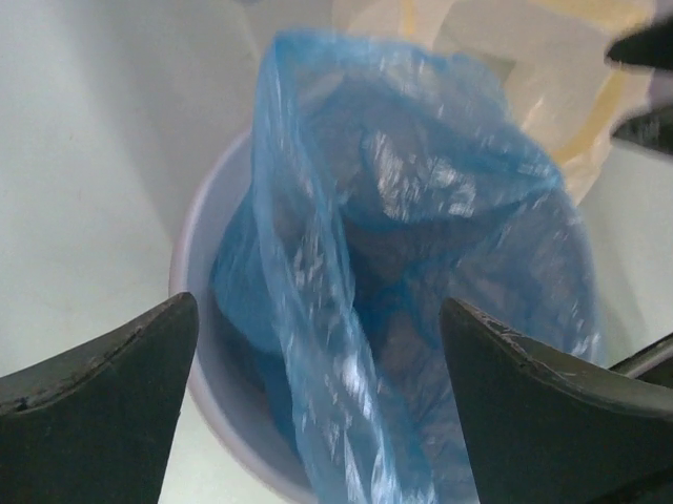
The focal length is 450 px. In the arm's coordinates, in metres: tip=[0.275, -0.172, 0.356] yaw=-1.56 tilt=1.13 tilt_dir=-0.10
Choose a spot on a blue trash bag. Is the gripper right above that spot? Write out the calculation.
Blue trash bag: pixel (405, 210)
Where the gripper would land: (244, 345)
Error right in the image ≈ 0.096 m
Error up in the image ≈ 0.086 m
Image right, in the arm's axes = (cos(yaw), sin(yaw)) = (cos(-1.56), sin(-1.56)) = (0.011, -1.000)
Image up, in the arm's axes = (-sin(yaw), cos(yaw)) = (1.000, 0.011)
Move = error right · image right + error up · image up = 0.096 · (0.011, -1.000) + 0.086 · (1.000, 0.011) = (0.087, -0.095) m
New position = tip + move = (0.275, -0.172) + (0.087, -0.095) = (0.362, -0.267) m
Length of the move = √(0.087² + (-0.095)²) = 0.129 m
Lined up (within 0.02 m)? 0.129 ≥ 0.02, so no
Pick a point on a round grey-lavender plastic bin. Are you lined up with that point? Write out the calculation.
Round grey-lavender plastic bin: pixel (232, 404)
Where the gripper would land: (244, 345)
Error right in the image ≈ -0.021 m
Error up in the image ≈ -0.038 m
Image right, in the arm's axes = (cos(yaw), sin(yaw)) = (cos(-1.56), sin(-1.56)) = (0.011, -1.000)
Image up, in the arm's axes = (-sin(yaw), cos(yaw)) = (1.000, 0.011)
Move = error right · image right + error up · image up = -0.021 · (0.011, -1.000) + (-0.038) · (1.000, 0.011) = (-0.038, 0.021) m
New position = tip + move = (0.275, -0.172) + (-0.038, 0.021) = (0.237, -0.151) m
Length of the move = √((-0.038)² + 0.021²) = 0.043 m
Lined up (within 0.02 m)? 0.043 ≥ 0.02, so no
